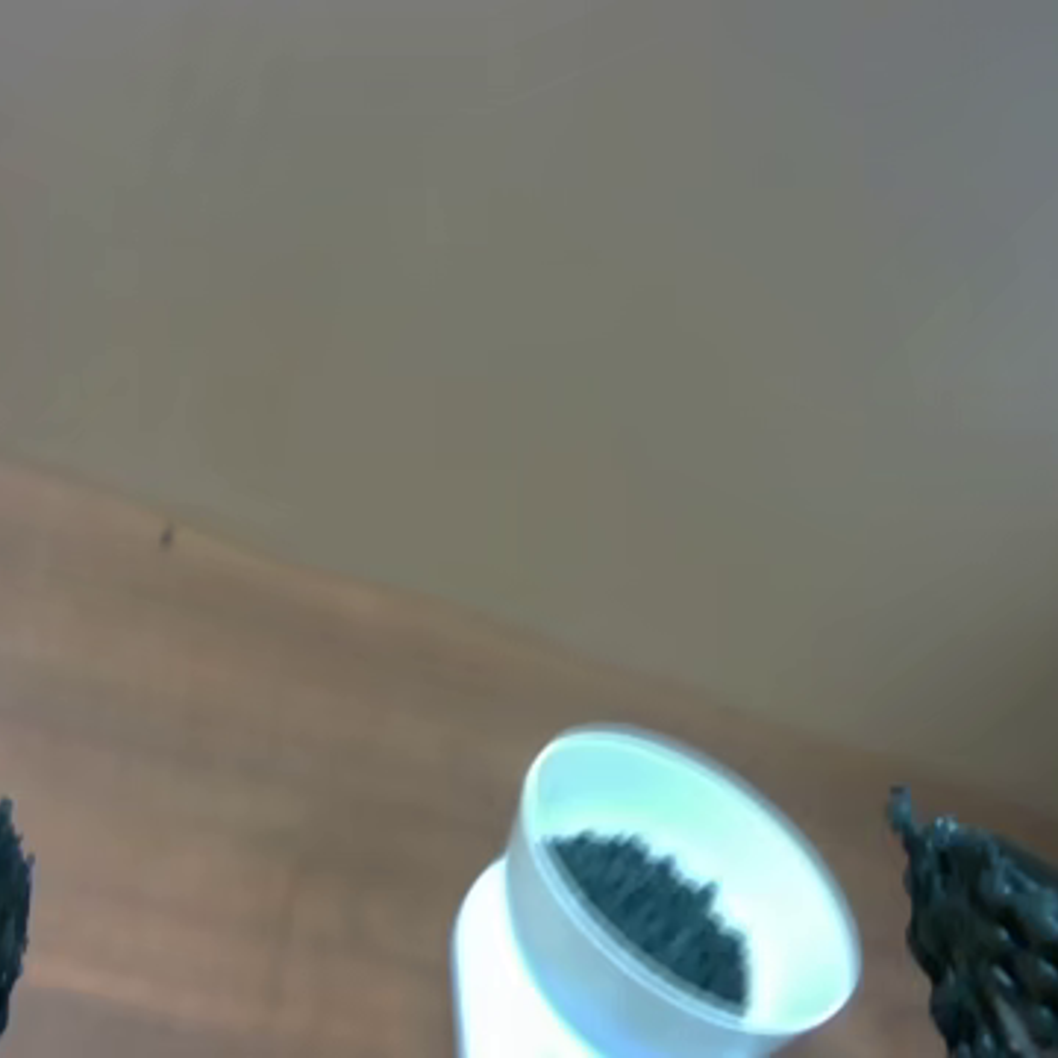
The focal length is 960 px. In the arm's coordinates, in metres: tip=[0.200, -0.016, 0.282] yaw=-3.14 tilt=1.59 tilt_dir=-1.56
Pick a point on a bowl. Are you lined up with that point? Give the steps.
Bowl: pixel (677, 936)
Where the gripper would land if it went straight down: below the image
Offset right in the image ≈ 0.205 m
Offset up in the image ≈ 0.263 m
Image right, in the arm's axes = (cos(yaw), sin(yaw)) = (cos(-3.14), sin(-3.14)) = (-1.000, -0.002)
Image up, in the arm's axes = (-sin(yaw), cos(yaw)) = (0.002, -1.000)
Move = offset right × image right + offset up × image up = 0.205 × (-1.000, -0.002) + 0.263 × (0.002, -1.000) = (-0.204, -0.263) m
Goal = tip + move = (0.200, -0.016) + (-0.204, -0.263) = (-0.004, -0.279) m
Length of the move = √((-0.204)² + (-0.263)²) = 0.333 m
Lined up (within 0.02 m)? 0.333 ≥ 0.02, so no
